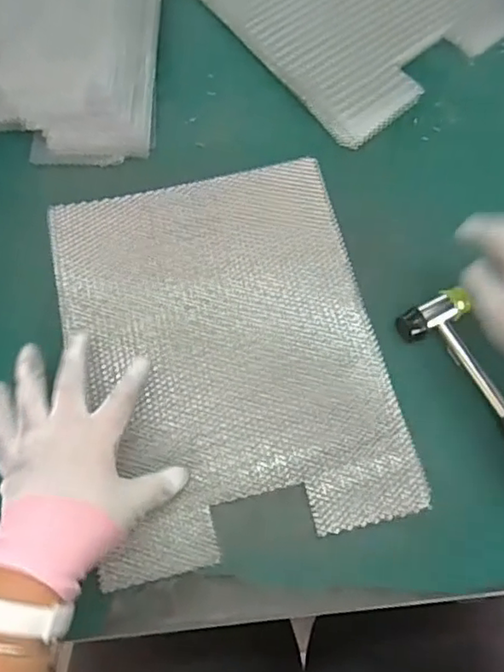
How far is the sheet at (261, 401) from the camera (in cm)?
50.7
